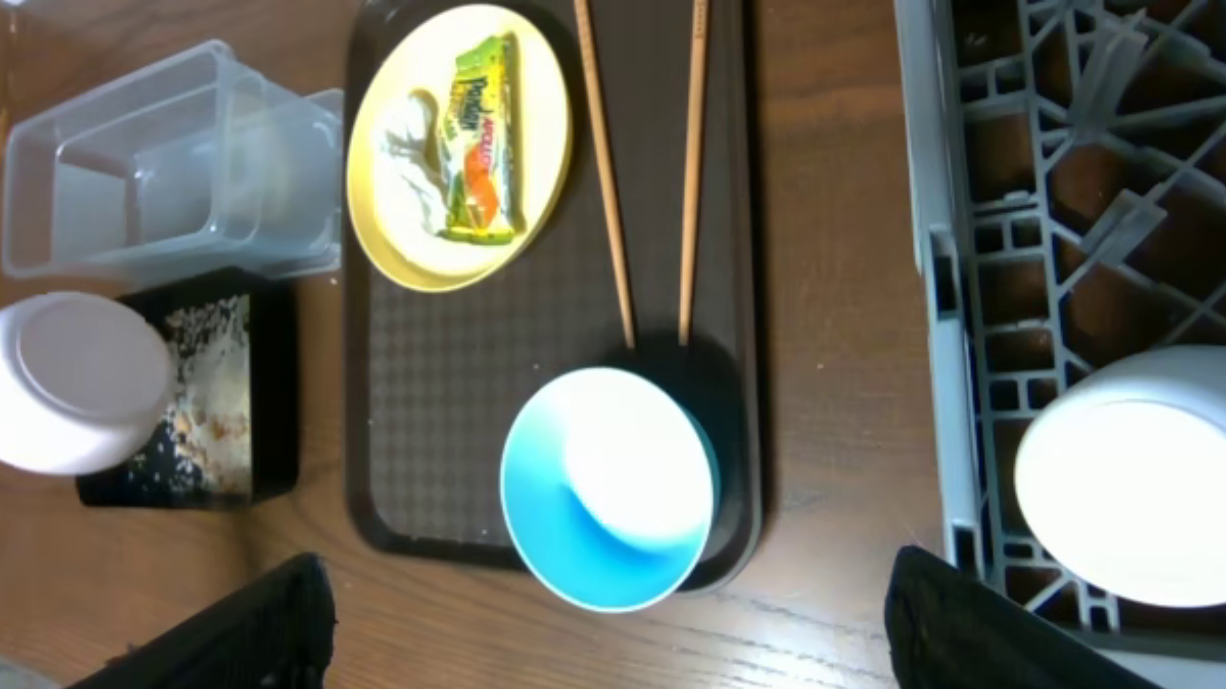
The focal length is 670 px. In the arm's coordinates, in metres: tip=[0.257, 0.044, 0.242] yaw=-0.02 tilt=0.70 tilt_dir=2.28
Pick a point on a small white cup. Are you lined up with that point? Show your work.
Small white cup: at (1155, 481)
Where the gripper would land if lowered vertically: (860, 474)
Gap right in the image: about 0.086 m
Gap up in the image: about 0.013 m
Image right, in the arm's axes = (cos(yaw), sin(yaw)) = (cos(-0.02), sin(-0.02)) = (1.000, -0.020)
Image up, in the arm's axes = (-sin(yaw), cos(yaw)) = (0.020, 1.000)
Move = gap right * image right + gap up * image up = 0.086 * (1.000, -0.020) + 0.013 * (0.020, 1.000) = (0.086, 0.011) m
Target = tip + move = (0.257, 0.044) + (0.086, 0.011) = (0.343, 0.055) m
Distance to move = sqrt(0.086^2 + 0.011^2) = 0.087 m
Lined up (within 0.02 m)? 0.087 >= 0.02, so no
